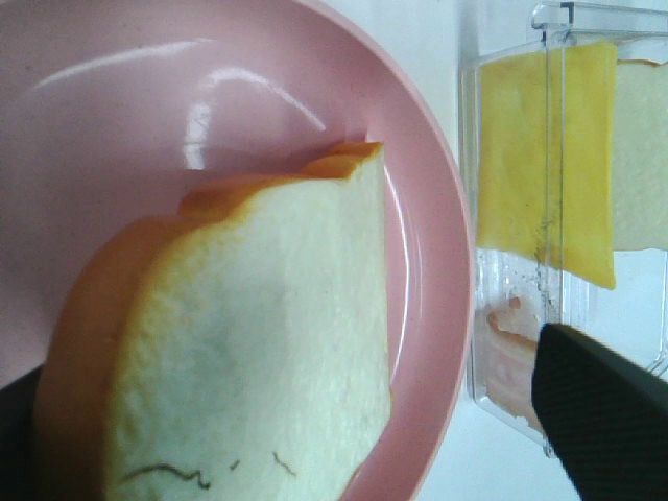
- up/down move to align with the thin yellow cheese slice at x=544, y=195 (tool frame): Up: 1.0 cm
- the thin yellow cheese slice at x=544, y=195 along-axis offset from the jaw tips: 9.8 cm
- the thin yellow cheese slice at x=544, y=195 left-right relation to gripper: Right
